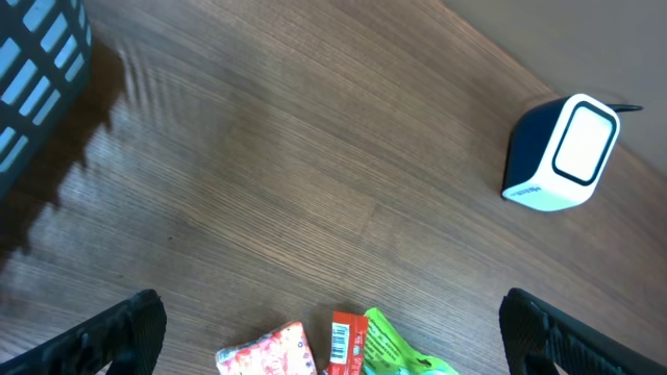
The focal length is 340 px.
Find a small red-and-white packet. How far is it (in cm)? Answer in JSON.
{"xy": [350, 324], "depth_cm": 31.0}
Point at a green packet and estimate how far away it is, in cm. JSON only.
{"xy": [392, 358], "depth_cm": 32.1}
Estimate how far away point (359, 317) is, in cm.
31.5
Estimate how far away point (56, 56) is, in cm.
23.2
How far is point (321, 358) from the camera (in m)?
0.32
